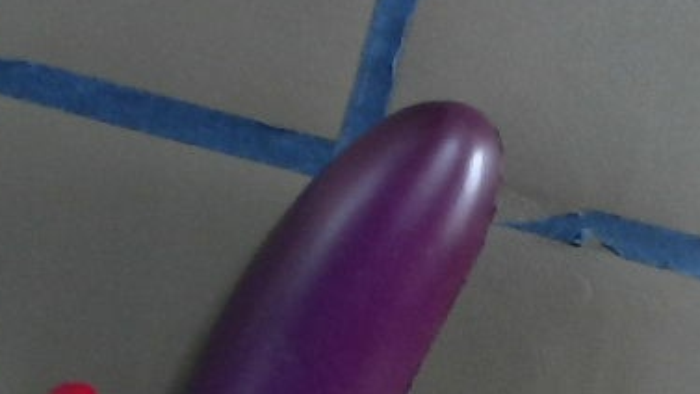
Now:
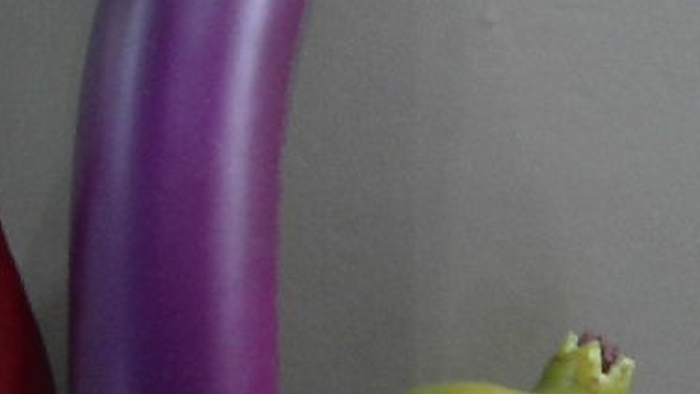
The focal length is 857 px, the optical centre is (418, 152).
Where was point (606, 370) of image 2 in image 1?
out of view
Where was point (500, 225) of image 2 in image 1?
out of view
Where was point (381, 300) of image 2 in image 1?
out of view
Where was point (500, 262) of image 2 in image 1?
out of view
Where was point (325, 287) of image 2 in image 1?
out of view
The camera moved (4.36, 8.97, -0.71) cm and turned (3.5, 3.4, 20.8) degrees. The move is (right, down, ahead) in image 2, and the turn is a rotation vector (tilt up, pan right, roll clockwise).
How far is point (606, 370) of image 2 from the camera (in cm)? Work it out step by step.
In image 1: out of view, so can't triangulate
Depth by eye ≈ 17.1 cm
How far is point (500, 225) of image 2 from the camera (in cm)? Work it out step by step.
In image 1: out of view, so can't triangulate
Depth by eye ≈ 20.5 cm
